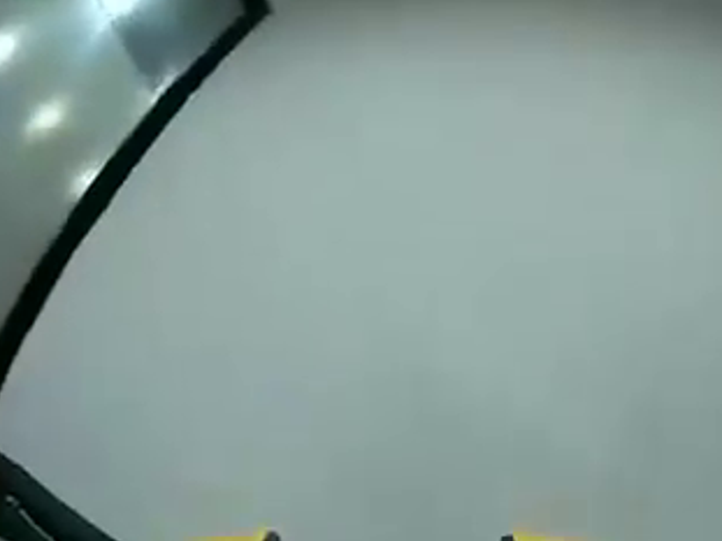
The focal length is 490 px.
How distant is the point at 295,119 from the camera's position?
110.8 centimetres

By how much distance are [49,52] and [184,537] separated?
1.072m

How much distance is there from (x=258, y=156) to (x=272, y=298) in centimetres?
39.1

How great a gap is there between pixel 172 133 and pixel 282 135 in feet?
1.214

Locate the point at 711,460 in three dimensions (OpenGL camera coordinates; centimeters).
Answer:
(46.2, -24.4, -49.1)

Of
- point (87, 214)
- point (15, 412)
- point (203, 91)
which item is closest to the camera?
point (15, 412)

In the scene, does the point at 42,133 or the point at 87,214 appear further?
the point at 87,214

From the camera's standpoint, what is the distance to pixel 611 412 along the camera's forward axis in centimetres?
57.4

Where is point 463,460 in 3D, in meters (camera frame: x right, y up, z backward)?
(0.132, -0.247, -0.596)

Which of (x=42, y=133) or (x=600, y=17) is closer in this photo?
(x=42, y=133)

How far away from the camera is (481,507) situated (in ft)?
1.820

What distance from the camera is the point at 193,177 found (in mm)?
1082

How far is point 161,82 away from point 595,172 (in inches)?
46.14

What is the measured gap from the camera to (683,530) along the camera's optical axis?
45.6 centimetres

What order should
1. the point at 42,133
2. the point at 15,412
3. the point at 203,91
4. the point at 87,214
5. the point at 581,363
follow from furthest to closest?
1. the point at 203,91
2. the point at 87,214
3. the point at 42,133
4. the point at 15,412
5. the point at 581,363

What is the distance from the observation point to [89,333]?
89.6cm

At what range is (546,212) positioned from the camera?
30.83 inches

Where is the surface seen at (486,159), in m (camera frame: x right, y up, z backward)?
(0.231, 0.212, -0.884)

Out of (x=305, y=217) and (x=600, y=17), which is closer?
(x=305, y=217)

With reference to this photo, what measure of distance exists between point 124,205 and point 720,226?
4.170 ft

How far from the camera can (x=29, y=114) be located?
90.7 cm

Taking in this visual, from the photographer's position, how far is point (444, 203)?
2.781 ft

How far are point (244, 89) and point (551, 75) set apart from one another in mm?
790
